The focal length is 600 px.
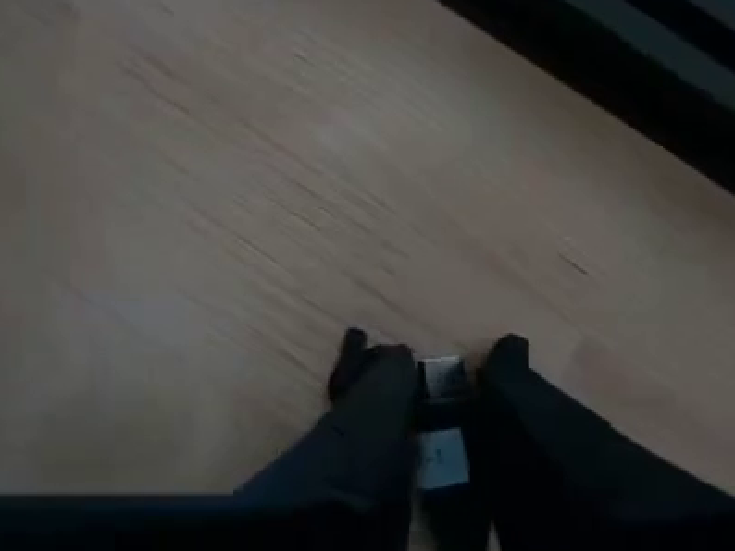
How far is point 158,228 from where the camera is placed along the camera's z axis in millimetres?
96

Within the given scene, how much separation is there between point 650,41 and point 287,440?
0.090 m

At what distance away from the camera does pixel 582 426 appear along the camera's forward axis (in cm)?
7.4

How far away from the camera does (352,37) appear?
0.331 ft

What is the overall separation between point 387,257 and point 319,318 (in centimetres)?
1.5

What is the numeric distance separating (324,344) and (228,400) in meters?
0.017

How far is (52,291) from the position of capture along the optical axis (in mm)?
94

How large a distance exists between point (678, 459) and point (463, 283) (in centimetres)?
4.7

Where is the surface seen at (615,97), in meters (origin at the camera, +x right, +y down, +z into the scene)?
(0.045, -0.032, 0.107)

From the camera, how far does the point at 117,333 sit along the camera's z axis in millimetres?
94

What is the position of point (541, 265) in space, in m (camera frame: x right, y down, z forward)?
(0.029, -0.002, 0.100)

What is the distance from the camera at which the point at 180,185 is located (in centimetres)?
9.7

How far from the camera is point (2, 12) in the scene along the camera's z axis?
0.097 m

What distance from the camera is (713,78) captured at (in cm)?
9.9

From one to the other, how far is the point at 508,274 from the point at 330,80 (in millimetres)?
44

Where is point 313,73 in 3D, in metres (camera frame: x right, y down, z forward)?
(-0.009, -0.034, 0.100)

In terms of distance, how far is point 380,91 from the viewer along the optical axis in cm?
10.1

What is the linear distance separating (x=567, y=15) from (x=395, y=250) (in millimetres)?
50
